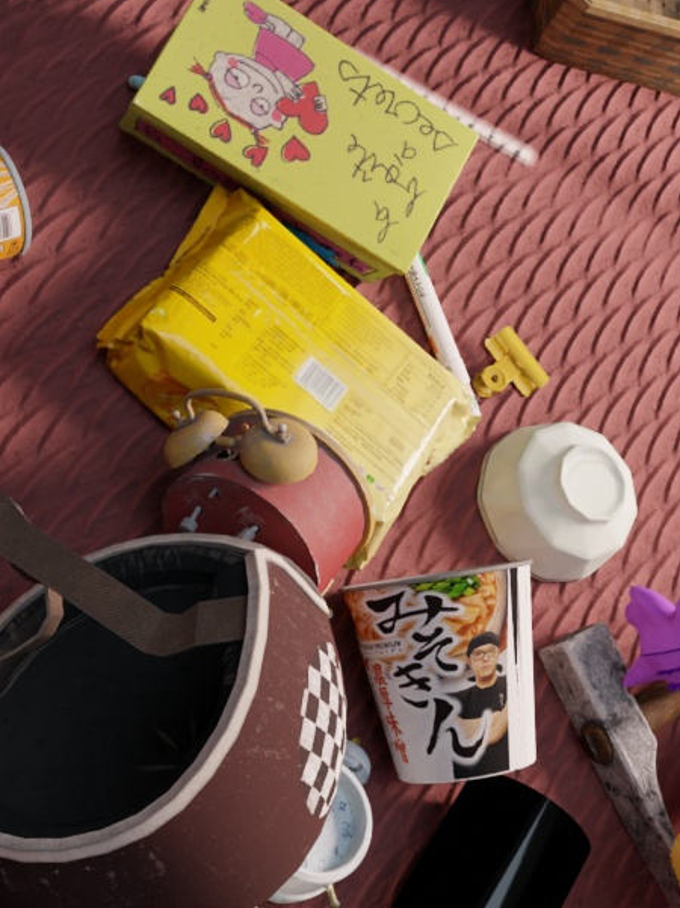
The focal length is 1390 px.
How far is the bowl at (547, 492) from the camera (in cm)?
97.9
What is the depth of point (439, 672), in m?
0.809
